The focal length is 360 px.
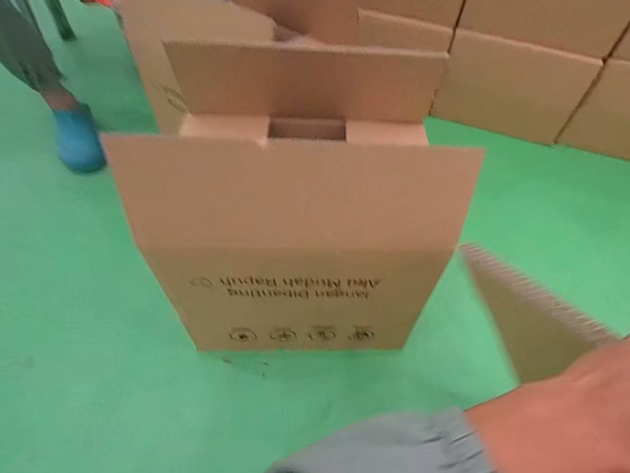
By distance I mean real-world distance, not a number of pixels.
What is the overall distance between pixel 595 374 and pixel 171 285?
44.3 cm

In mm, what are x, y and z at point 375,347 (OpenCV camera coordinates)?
(104, 187, 608)

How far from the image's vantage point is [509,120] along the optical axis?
97.6 cm

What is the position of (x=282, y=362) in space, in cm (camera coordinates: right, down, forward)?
(-5.3, 21.5, 62.8)

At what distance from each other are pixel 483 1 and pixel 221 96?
0.709m

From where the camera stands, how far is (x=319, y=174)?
38.1 cm

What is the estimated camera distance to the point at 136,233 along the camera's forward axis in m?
0.399

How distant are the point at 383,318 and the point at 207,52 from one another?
1.445 ft

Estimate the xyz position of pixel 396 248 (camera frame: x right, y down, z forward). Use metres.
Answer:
(0.096, 0.015, 0.421)

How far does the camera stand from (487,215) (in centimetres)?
83.7

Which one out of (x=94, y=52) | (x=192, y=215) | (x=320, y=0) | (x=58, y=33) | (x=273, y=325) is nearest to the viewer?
(x=192, y=215)

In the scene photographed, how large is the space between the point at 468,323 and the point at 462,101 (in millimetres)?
649

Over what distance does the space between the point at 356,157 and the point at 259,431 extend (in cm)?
47.2

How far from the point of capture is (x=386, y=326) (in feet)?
1.881

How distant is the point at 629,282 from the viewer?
2.554 ft

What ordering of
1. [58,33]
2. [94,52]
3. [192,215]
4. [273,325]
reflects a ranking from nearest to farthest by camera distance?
1. [192,215]
2. [273,325]
3. [58,33]
4. [94,52]

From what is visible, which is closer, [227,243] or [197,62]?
[227,243]

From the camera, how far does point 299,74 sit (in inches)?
19.73

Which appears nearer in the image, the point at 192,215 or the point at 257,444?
the point at 192,215

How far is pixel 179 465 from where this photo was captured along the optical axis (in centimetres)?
55.8

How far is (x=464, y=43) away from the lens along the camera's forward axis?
0.887 meters

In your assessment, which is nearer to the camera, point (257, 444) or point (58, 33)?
point (257, 444)

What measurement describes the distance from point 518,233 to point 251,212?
669 millimetres
